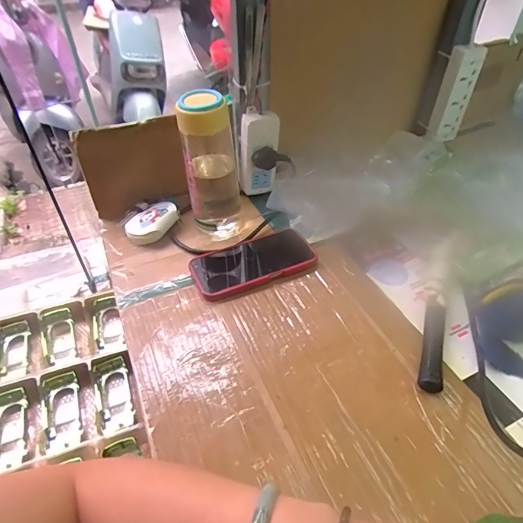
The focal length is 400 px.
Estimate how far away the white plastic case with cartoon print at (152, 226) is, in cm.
59.2
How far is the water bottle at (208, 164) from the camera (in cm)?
55.4
